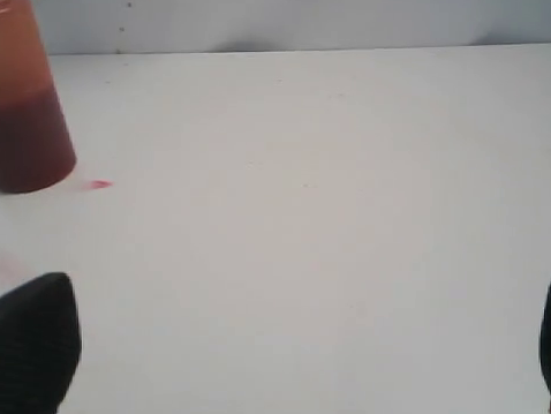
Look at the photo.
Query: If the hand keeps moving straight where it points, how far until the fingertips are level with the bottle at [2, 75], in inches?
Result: 12.7
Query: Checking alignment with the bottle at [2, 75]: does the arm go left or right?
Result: left
